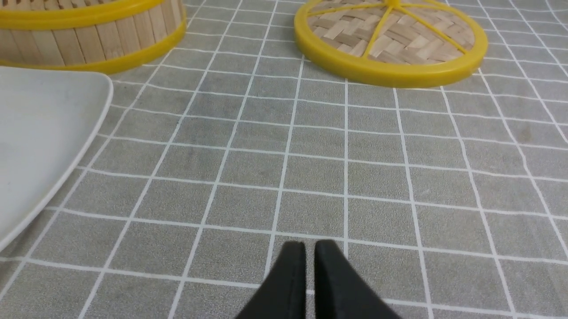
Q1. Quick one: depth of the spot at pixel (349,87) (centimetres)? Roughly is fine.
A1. approximately 40 cm

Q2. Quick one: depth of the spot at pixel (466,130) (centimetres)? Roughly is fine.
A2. approximately 35 cm

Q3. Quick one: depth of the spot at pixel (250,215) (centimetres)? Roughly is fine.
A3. approximately 28 cm

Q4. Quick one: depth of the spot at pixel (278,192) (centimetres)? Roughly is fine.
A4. approximately 29 cm

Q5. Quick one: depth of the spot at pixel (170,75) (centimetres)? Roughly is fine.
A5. approximately 40 cm

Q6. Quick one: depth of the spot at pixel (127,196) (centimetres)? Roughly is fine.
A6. approximately 28 cm

